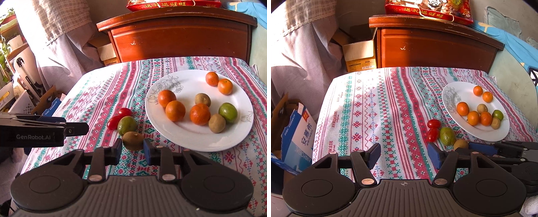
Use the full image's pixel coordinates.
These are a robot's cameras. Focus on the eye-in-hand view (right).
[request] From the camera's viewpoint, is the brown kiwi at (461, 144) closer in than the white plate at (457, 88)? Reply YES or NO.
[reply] YES
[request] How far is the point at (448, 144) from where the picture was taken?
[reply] 20.2 centimeters
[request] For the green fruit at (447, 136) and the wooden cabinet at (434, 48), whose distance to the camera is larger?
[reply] the wooden cabinet
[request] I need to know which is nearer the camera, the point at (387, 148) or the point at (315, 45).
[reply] the point at (387, 148)
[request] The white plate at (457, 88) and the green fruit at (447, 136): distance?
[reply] 17.5 centimeters
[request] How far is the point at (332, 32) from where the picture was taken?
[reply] 32.8 centimeters
